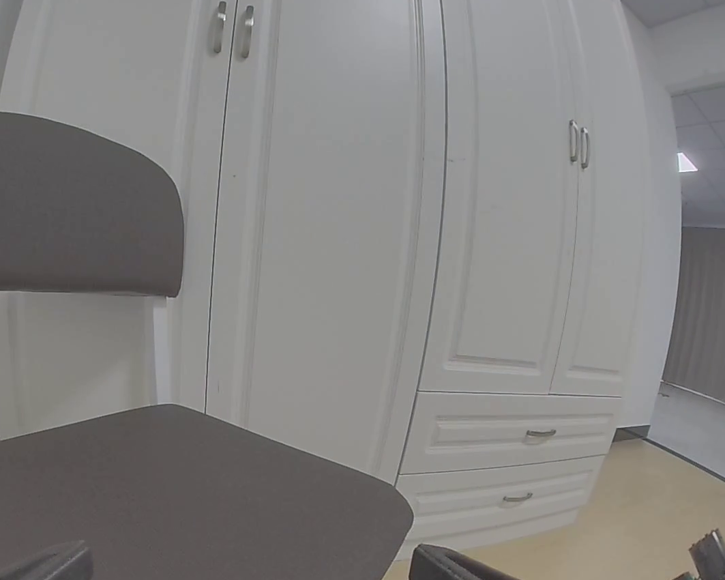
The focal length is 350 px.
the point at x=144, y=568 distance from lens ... 13.9 centimeters
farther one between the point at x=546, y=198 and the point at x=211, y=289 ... the point at x=546, y=198
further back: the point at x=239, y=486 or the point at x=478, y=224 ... the point at x=478, y=224
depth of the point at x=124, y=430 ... 30.8 centimeters
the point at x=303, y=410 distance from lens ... 60.0 centimeters
